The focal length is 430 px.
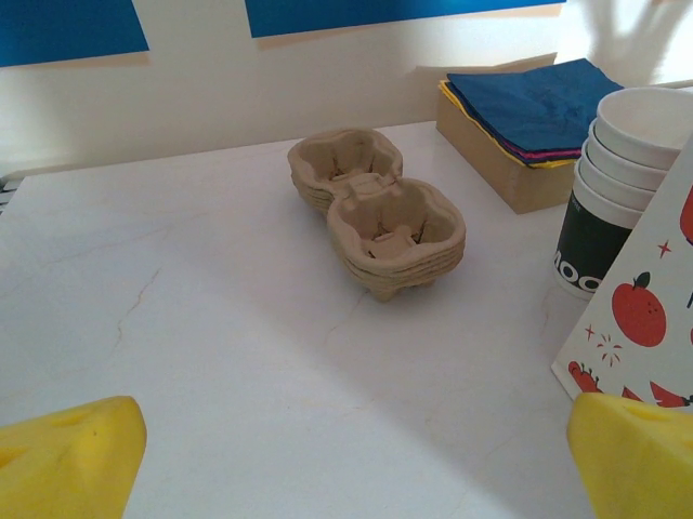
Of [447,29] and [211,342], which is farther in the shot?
[447,29]

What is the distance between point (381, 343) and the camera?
0.352m

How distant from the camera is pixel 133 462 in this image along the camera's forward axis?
9.1 centimetres

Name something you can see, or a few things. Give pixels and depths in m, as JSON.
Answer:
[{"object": "lidless cups", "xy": [639, 162], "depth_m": 0.268}]

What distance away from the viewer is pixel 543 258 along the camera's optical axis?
0.410 meters

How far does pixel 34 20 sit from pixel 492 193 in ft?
1.795

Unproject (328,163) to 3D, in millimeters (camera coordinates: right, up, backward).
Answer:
(-20, 103, -462)

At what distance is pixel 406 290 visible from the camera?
39.0cm

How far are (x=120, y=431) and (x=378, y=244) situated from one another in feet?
1.054

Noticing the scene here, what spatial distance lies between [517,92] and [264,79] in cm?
32.0

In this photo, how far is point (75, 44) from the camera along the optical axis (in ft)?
1.613

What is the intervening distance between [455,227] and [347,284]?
0.374 ft

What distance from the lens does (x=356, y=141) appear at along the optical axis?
0.464 metres

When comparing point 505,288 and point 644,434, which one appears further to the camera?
point 505,288

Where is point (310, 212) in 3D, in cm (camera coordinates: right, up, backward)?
(-4.1, 5.2, -47.8)

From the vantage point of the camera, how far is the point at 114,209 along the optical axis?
503mm

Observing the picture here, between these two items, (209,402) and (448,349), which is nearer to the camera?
(209,402)

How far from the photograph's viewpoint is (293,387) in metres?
0.328
